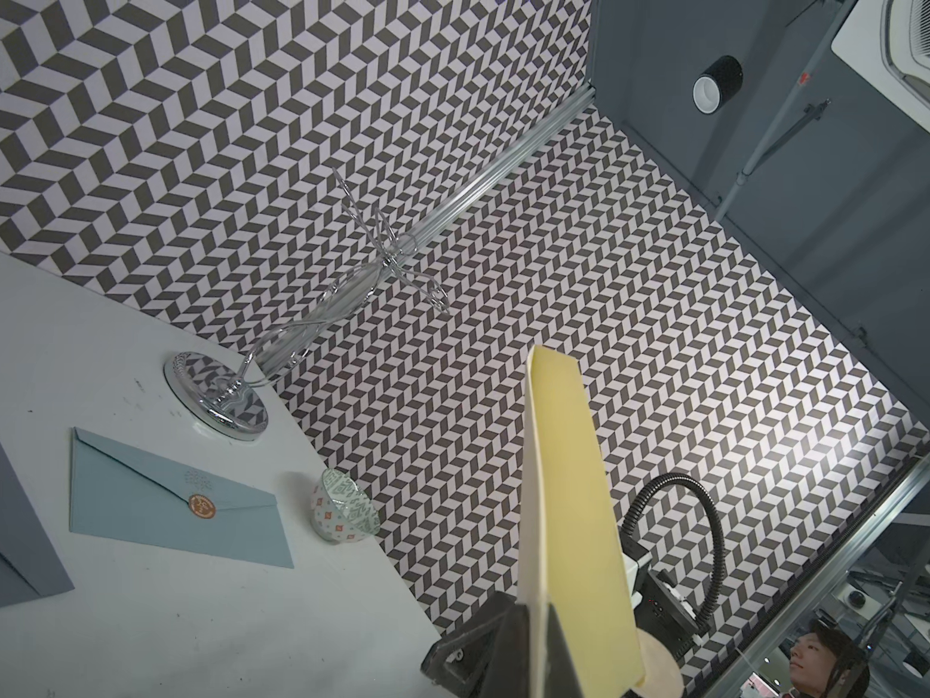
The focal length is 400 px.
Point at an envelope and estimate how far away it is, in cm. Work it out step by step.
Pixel: (147, 499)
Endpoints: (71, 479), (279, 514)
Apparent size = sqrt((279 - 71)^2 + (514 - 479)^2) = 211 px
Actual size: about 21.3 cm
Depth = focal length * actual size / apparent size = 400 * 21.3 / 211 = 40.4 cm
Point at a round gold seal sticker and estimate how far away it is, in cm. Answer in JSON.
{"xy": [202, 506], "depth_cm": 42.7}
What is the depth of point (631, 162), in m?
0.930
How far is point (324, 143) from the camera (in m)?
0.621
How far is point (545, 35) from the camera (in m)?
0.774
